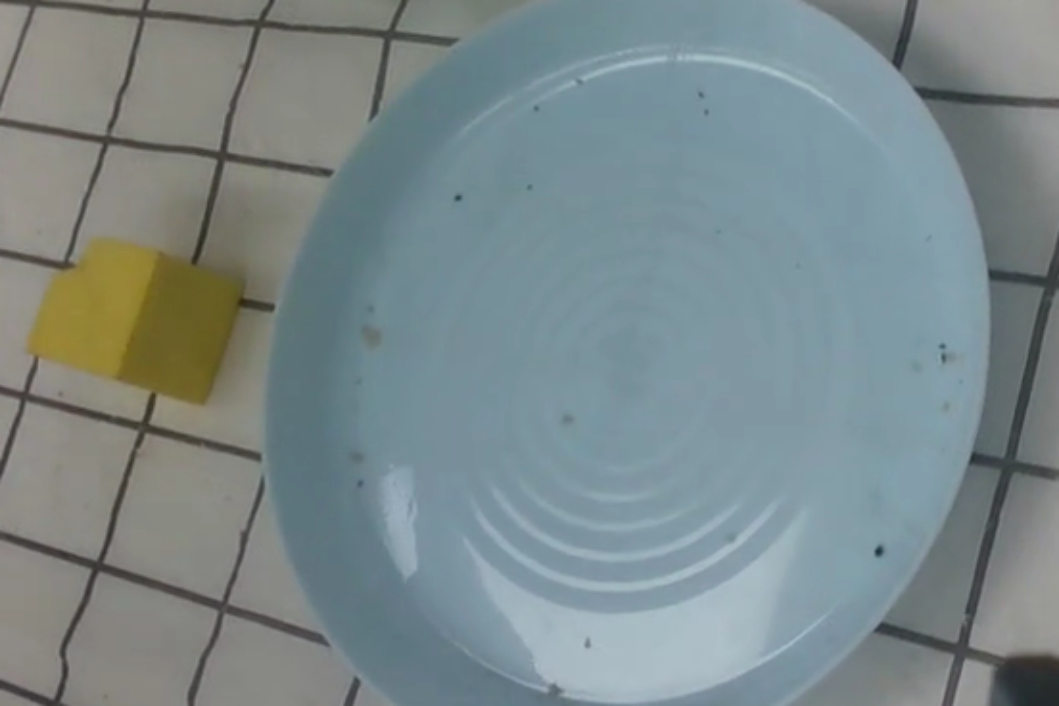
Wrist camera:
**Question:** How wide is the yellow block at (139, 311) from the gripper's point of view?
**Answer:** 3.5 centimetres.

**Question:** What's the span of the yellow block at (139, 311) along its longest direction?
**Answer:** 4.9 centimetres.

